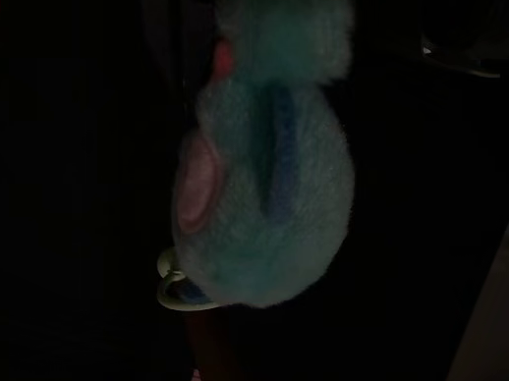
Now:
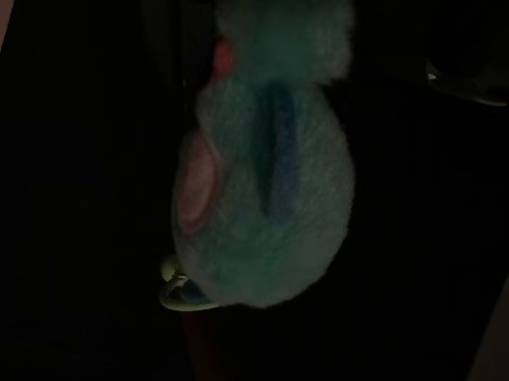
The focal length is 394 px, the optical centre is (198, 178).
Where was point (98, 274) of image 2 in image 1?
[94, 257]
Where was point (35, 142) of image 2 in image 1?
[29, 124]
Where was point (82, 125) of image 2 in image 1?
[76, 106]
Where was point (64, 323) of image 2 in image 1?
[60, 307]
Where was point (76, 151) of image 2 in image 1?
[70, 133]
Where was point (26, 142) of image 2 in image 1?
[19, 124]
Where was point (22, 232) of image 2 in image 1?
[16, 215]
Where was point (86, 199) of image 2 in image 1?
[82, 182]
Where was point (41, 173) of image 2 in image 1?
[35, 155]
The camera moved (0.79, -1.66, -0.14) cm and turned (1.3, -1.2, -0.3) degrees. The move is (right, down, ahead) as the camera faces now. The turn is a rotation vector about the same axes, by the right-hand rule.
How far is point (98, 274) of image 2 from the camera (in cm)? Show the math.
Match in image 1: (94, 257)
Lens distortion: small
Without the rotation = (94, 257) rotated by (-1.3, 1.2, 0.3) degrees = (102, 265)
Parallax in y = 265 - 274 = -9 px, too small to triangulate
Estimated depth: about 74.0 cm
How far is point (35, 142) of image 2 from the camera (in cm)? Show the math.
Match in image 1: (29, 124)
Lens distortion: small
Without the rotation = (29, 124) rotated by (-1.3, 1.2, 0.3) degrees = (39, 133)
Parallax in y = 133 - 142 = -9 px, too small to triangulate
Estimated depth: about 68.9 cm
